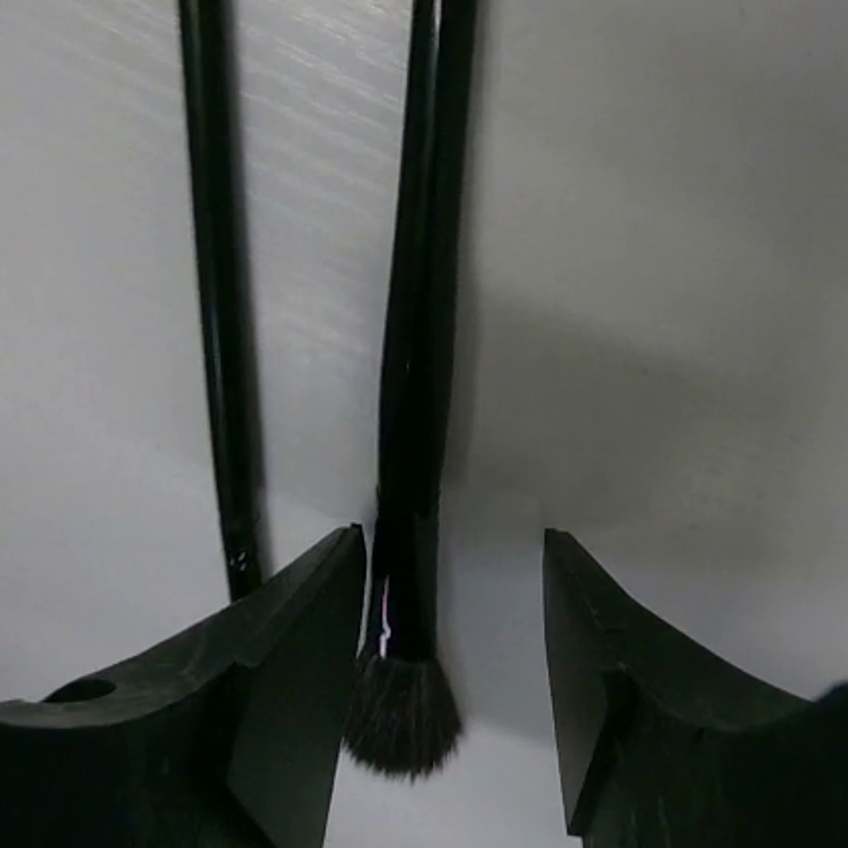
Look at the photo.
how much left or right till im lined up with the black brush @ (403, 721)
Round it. 0.01 metres left.
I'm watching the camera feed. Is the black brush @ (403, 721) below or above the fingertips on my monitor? Below.
